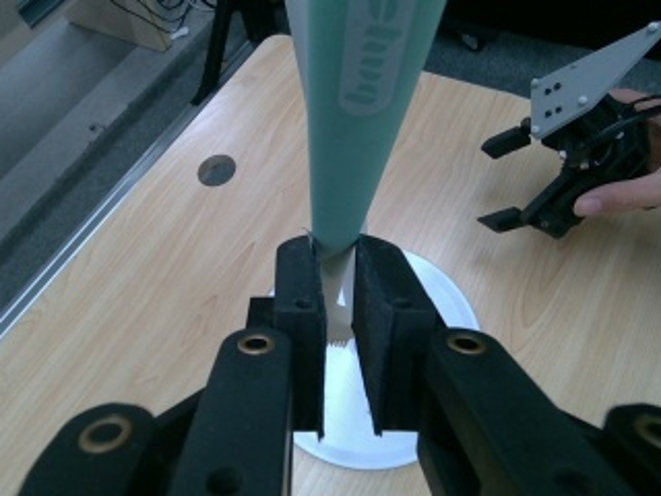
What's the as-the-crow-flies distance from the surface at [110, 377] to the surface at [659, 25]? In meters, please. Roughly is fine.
0.53
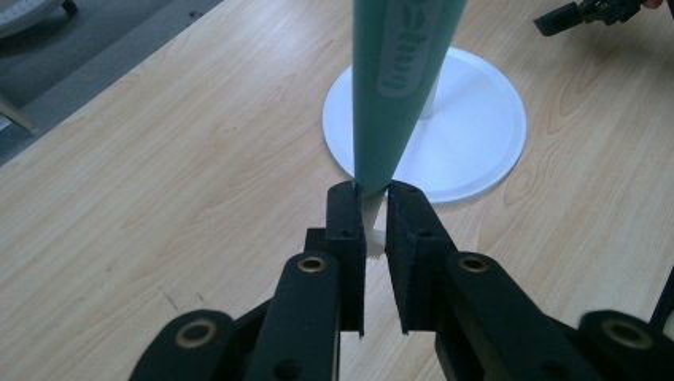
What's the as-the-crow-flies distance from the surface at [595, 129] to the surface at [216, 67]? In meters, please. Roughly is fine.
0.44
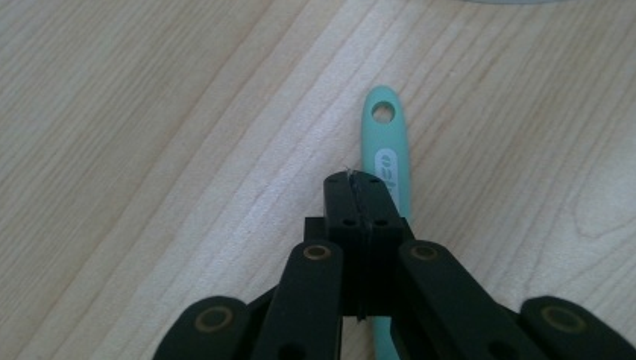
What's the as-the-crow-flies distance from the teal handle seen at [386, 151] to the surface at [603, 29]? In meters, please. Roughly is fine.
0.08
